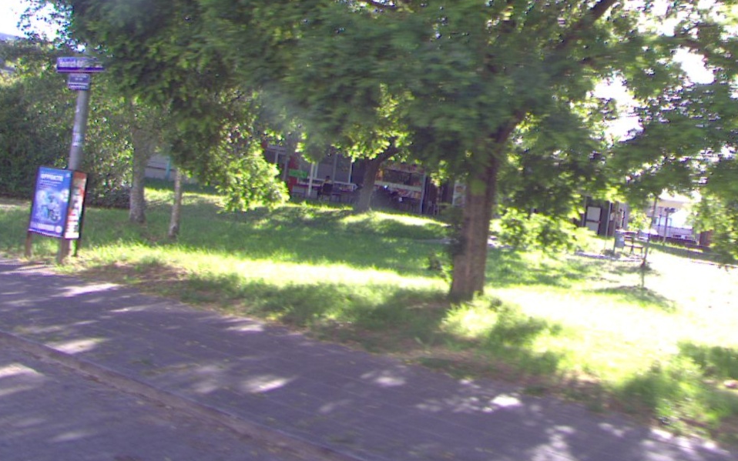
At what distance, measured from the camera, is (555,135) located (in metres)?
5.77

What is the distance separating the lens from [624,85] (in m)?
5.83

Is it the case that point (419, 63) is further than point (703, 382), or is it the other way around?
point (703, 382)

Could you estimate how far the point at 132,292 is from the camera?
9279mm

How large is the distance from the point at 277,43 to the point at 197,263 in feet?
20.4

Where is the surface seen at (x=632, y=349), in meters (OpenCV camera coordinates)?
(2.84, 1.24, 7.95)

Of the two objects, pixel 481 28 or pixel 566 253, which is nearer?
pixel 481 28

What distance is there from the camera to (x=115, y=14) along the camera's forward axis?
8.08 metres

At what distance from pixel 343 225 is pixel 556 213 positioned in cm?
1641

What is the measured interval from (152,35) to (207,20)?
2.15 m

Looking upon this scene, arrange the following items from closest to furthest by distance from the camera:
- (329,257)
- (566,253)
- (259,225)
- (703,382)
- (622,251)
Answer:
(703,382) → (566,253) → (329,257) → (259,225) → (622,251)

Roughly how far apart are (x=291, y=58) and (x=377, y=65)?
3.99 feet

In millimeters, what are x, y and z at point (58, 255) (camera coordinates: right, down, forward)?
(-4213, 330, 11026)

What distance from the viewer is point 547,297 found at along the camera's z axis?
1427cm

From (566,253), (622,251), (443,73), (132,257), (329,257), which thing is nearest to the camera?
(443,73)

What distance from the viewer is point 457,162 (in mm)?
7612

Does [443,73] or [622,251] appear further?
[622,251]

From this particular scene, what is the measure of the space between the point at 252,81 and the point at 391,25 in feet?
5.41

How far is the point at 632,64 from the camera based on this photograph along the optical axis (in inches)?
231

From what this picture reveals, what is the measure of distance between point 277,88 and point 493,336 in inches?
137

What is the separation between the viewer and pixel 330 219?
26.8 metres

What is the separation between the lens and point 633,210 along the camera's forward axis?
6168 mm

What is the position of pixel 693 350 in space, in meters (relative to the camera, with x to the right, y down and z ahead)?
(3.97, 1.41, 8.92)
